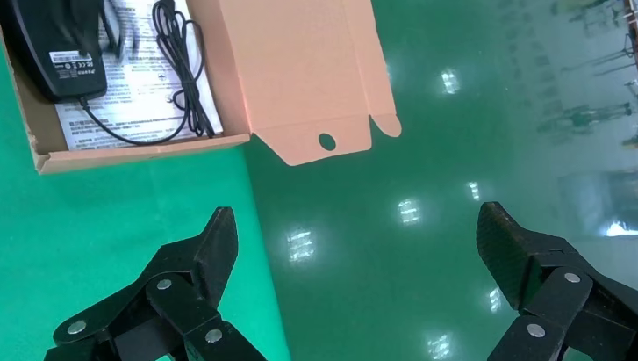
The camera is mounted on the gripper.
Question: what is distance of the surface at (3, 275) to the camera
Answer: Approximately 28.7 cm.

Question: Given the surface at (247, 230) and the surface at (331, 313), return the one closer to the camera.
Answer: The surface at (247, 230) sits closer.

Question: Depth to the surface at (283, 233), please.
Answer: It's about 47.7 cm away.

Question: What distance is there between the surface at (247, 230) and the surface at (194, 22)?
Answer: About 23.2 cm apart.

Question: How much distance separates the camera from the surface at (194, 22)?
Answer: 42.0 cm, roughly.

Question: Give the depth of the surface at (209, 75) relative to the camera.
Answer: Its depth is about 42.5 cm.

